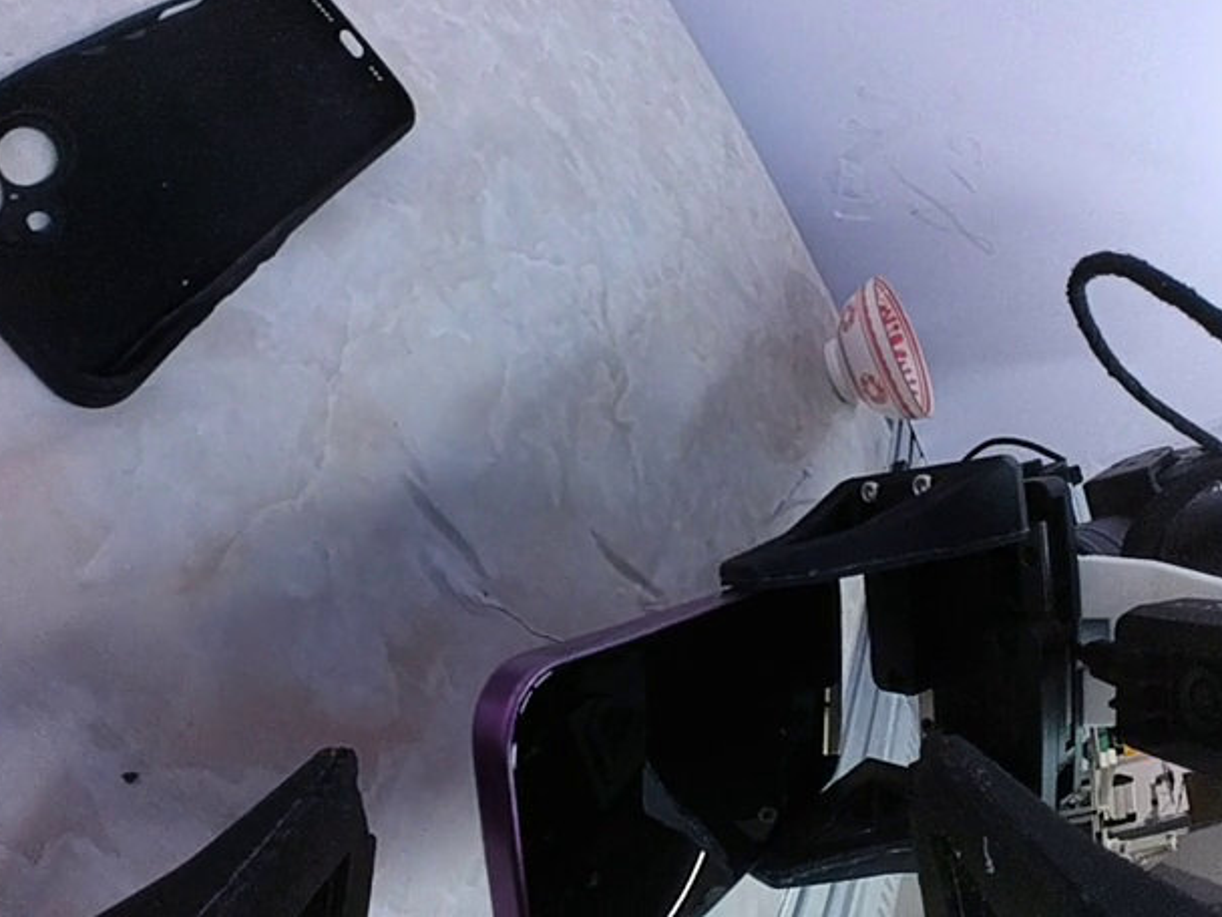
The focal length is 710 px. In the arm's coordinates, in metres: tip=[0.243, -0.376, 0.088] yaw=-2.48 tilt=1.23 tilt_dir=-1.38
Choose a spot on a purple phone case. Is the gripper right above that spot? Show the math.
Purple phone case: at (505, 694)
Spot straight below the gripper: (576, 790)
Error right in the picture ≈ -0.018 m
Error up in the picture ≈ 0.013 m
Picture right, in the arm's axes = (cos(yaw), sin(yaw)) = (cos(-2.48), sin(-2.48)) = (-0.789, -0.614)
Picture up, in the arm's axes = (-sin(yaw), cos(yaw)) = (0.614, -0.789)
Move = error right × picture right + error up × picture up = -0.018 × (-0.789, -0.614) + 0.013 × (0.614, -0.789) = (0.022, 0.001) m
Target = tip + move = (0.243, -0.376) + (0.022, 0.001) = (0.265, -0.375) m
Distance to move = √(0.022² + 0.001²) = 0.022 m
Lined up (within 0.02 m)? 0.022 ≥ 0.02, so no
